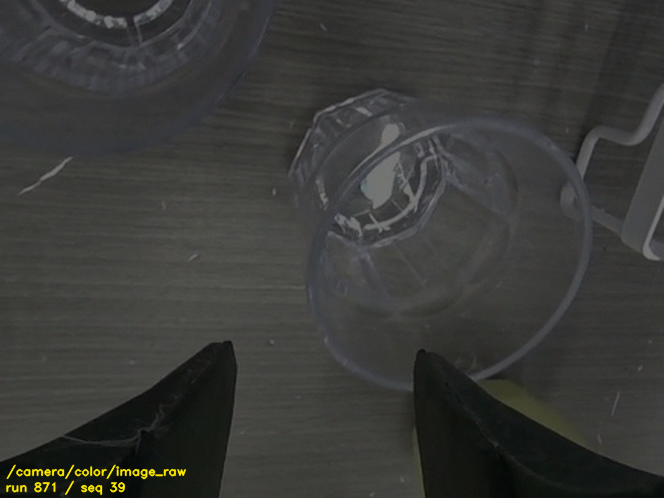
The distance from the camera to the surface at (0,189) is 21.6 cm.
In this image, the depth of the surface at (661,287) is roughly 30.4 cm.
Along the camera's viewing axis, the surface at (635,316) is 30.8 cm out.
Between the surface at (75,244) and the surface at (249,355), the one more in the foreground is the surface at (75,244).
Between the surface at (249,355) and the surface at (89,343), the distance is 6.8 cm.
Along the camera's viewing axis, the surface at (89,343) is 24.8 cm out.
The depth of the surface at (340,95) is 22.8 cm.
